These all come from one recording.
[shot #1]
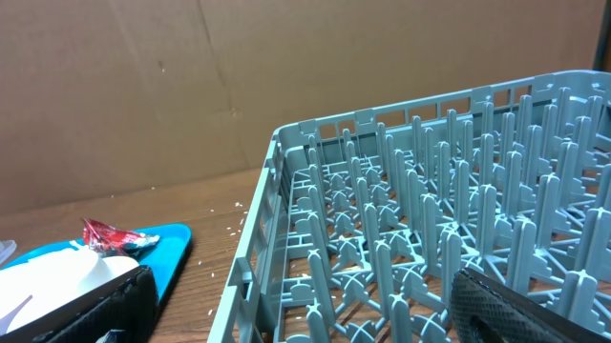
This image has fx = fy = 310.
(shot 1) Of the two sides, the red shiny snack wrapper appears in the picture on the left.
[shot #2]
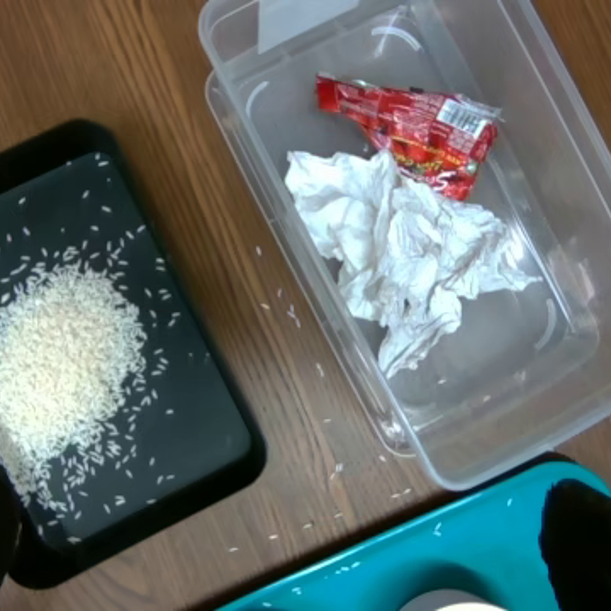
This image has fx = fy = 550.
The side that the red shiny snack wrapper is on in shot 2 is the right.
